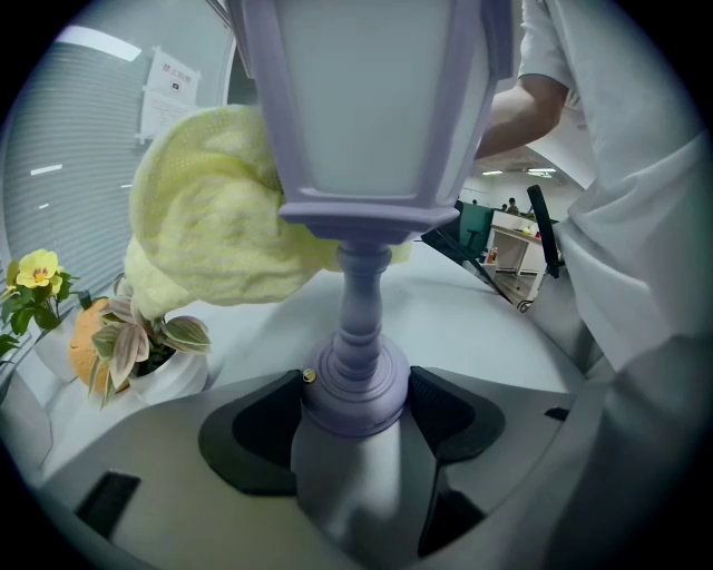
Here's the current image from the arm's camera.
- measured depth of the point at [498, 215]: 185.4 cm
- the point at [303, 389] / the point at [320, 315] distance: 9.4 cm
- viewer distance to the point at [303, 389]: 9.3 cm
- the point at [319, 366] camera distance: 10.0 cm
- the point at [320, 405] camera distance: 8.7 cm
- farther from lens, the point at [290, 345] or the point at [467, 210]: the point at [467, 210]
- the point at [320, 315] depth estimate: 18.1 cm
